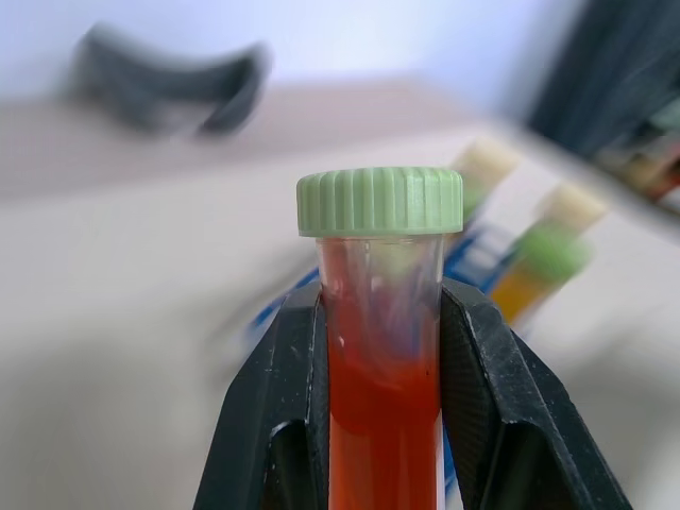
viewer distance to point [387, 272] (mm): 78
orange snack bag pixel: Not found.
